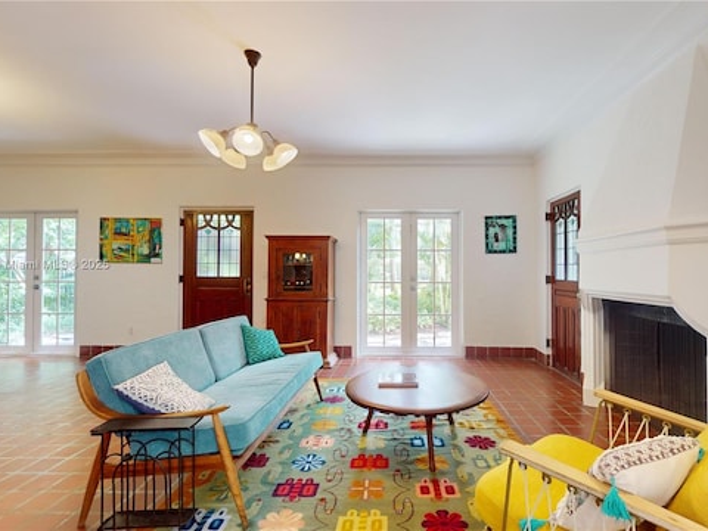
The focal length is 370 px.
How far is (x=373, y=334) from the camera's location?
5130mm

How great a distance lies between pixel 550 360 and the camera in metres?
4.22

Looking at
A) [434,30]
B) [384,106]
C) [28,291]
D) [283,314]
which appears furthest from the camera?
[28,291]

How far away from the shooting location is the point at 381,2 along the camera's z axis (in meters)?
2.14

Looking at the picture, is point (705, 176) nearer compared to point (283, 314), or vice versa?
point (705, 176)

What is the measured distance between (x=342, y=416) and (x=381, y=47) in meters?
2.76

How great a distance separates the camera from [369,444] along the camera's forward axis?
252 cm

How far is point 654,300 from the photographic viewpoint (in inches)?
86.3

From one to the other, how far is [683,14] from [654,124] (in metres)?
0.64

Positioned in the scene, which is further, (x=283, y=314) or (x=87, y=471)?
(x=283, y=314)

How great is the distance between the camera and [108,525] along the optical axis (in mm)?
1859

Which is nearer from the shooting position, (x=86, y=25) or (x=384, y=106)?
(x=86, y=25)

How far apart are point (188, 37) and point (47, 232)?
14.4ft

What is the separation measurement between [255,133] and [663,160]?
2.66m

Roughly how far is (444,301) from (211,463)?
3.75 meters

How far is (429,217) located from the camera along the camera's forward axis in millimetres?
5050

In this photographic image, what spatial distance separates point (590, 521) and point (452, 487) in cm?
106

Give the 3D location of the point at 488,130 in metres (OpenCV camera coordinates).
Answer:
(1.48, -1.46, 3.92)

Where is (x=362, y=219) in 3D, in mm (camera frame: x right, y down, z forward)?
(144, -636, 5132)

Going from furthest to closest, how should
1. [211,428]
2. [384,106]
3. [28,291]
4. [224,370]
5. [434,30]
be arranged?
[28,291] > [384,106] > [224,370] > [434,30] > [211,428]

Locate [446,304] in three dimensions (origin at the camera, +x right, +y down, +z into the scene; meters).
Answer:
(1.29, 0.54, 5.03)

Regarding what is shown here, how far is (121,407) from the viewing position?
194 centimetres

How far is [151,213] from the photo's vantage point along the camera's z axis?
5.33 m
